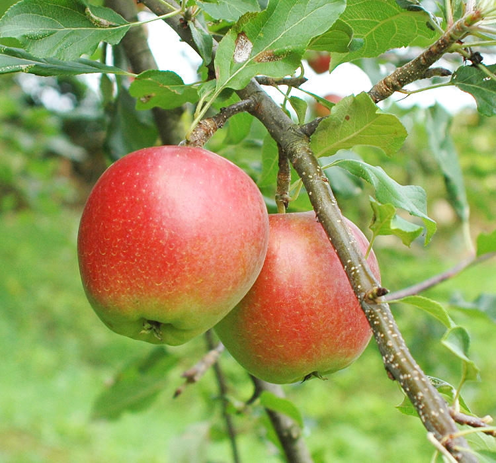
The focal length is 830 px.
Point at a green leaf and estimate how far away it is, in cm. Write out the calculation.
Location: (446, 159)
Edge pixels: (433, 106), (465, 221)
Size in pixels = √((465 - 433)² + (221 - 106)²) = 119 px
Physical size ≈ 7.6 cm
Distance = focal length · physical size / size in pixels = 830 · 7.6 / 119 = 53.0 cm
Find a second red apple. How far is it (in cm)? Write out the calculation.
Location: (299, 306)
Edge pixels: (276, 381), (320, 224)
Size in pixels = √((320 - 276)² + (381 - 224)²) = 163 px
Physical size ≈ 6.5 cm
Distance = focal length · physical size / size in pixels = 830 · 6.5 / 163 = 33.1 cm
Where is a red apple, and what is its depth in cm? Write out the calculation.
Location: (170, 243)
Edge pixels: (115, 331), (224, 160)
Size in pixels = √((224 - 115)² + (331 - 160)²) = 203 px
Physical size ≈ 7.4 cm
Distance = focal length · physical size / size in pixels = 830 · 7.4 / 203 = 30.3 cm
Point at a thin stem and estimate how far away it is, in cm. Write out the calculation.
Location: (424, 88)
Edge pixels: (396, 90), (452, 84)
Size in pixels = √((452 - 396)² + (90 - 84)²) = 56 px
Physical size ≈ 2.3 cm
Distance = focal length · physical size / size in pixels = 830 · 2.3 / 56 = 34.1 cm
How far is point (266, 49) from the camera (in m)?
0.32
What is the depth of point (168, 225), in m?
0.29
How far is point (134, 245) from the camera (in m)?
0.30
